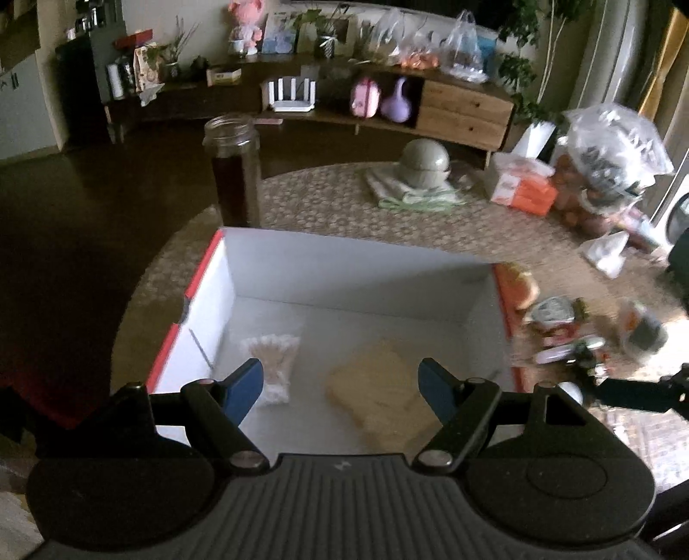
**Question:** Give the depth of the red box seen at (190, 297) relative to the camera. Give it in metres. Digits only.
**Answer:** 0.25

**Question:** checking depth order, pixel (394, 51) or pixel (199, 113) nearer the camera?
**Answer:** pixel (394, 51)

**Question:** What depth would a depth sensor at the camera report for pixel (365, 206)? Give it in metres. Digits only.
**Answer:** 0.52

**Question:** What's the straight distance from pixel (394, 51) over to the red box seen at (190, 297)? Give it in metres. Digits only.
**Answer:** 1.64

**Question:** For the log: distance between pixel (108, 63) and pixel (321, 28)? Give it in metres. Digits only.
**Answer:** 1.42

